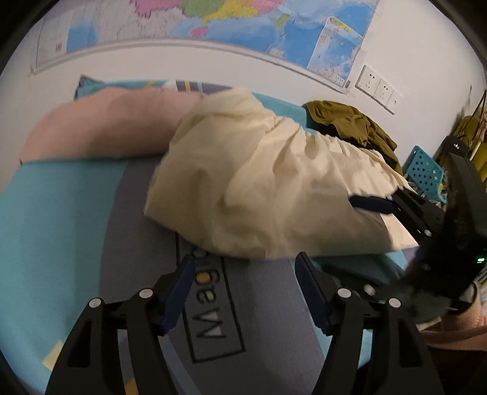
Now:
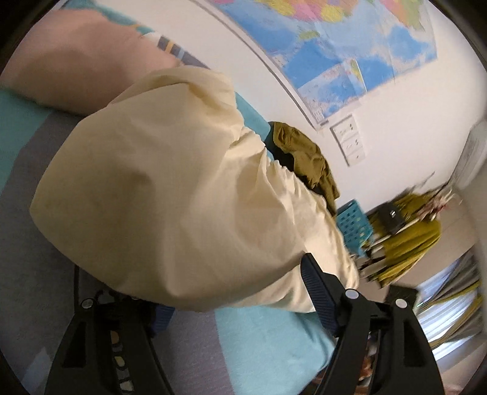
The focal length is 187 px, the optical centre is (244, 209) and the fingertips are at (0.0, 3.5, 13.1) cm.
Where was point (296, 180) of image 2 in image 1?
[340, 143]
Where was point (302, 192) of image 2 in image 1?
[350, 150]
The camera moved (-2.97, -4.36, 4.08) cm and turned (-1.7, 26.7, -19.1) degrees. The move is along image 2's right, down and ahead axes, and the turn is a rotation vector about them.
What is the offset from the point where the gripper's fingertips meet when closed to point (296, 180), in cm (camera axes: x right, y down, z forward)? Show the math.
Match in image 1: (340, 143)
Lens distortion: too large to triangulate
Estimated depth ~ 32.7 cm
Right of the camera ~ 9.4 cm
Down from the camera ~ -5.3 cm
From the fingertips = (right, down, depth) - fingertips = (9.4, -5.3, 32.7) - (0.0, 3.5, 13.1) = (9.4, -8.8, 19.6) cm
Between the fingers? no
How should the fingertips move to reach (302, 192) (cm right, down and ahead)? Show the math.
Match in image 1: (350, 150)
Lens distortion: too large to triangulate
Estimated depth ~ 32.9 cm
Right of the camera ~ 10.6 cm
Down from the camera ~ -3.2 cm
From the fingertips = (right, down, depth) - fingertips = (10.6, -3.2, 32.9) - (0.0, 3.5, 13.1) = (10.6, -6.7, 19.8) cm
Between the fingers? no
